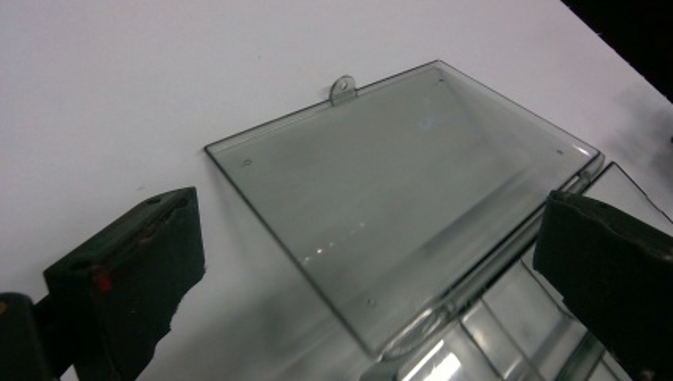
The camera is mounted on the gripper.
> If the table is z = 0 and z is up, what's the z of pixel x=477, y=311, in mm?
0
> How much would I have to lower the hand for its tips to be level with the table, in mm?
59
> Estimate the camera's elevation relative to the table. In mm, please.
154
